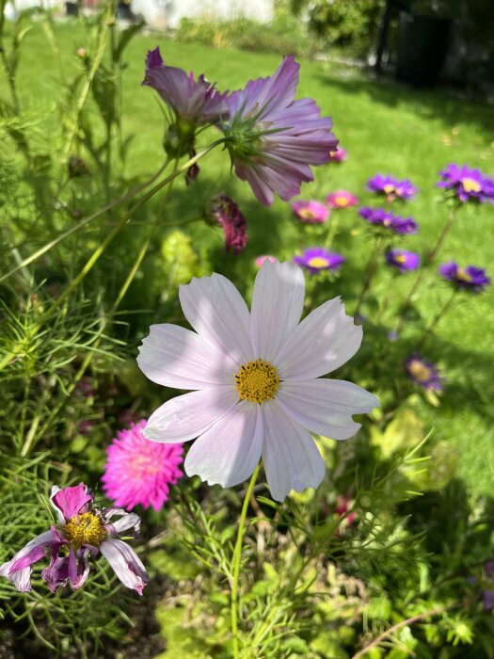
**How wide is the white petal at pixel (289,454) where the fingers would close on it in centimeters? Answer in JSON.**
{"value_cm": 1.7}

**How wide is the pink-tinged petal at pixel (276,307) where the fingers would close on it in centimeters? Answer in JSON.**
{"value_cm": 1.7}

**Distance from the white petal at pixel (289,454) to the pink-tinged petal at pixel (276,307) in centimeters? Answer in JSON.**
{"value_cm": 5.1}

**From end to end, how long is the white petal at pixel (289,454) in centimeters? Answer in JSON.**
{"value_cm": 2.9}

**How long is the pink-tinged petal at pixel (276,307) at its longest point in centimeters? Answer in JSON.**
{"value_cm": 3.3}

